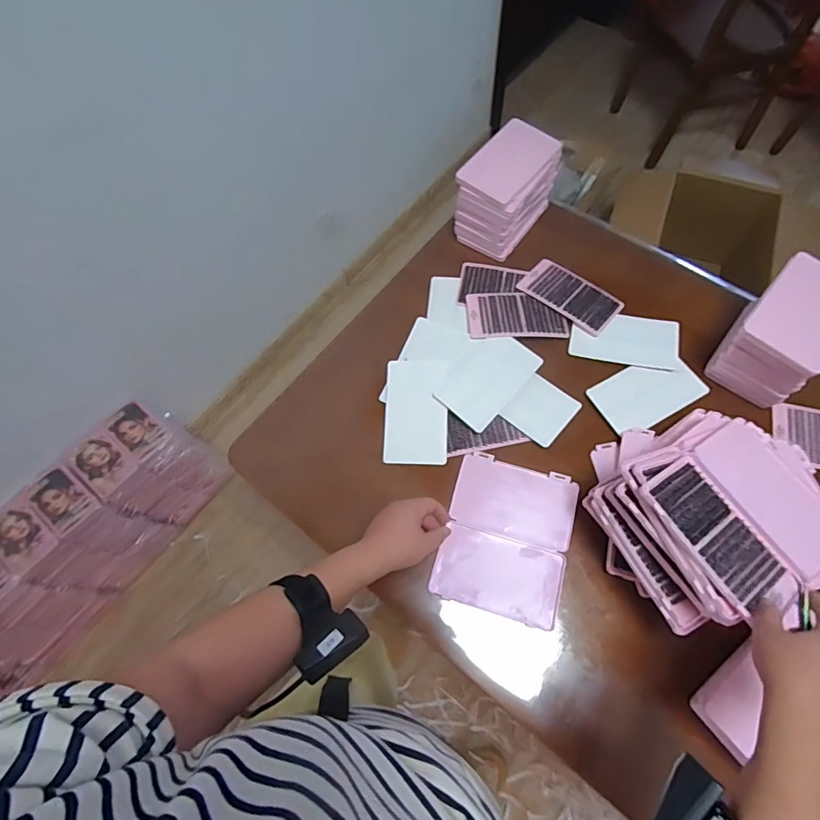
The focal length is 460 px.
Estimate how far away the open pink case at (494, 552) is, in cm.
69.5
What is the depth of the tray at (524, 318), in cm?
82.7
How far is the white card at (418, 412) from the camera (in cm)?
76.7
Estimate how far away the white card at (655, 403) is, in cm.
76.8
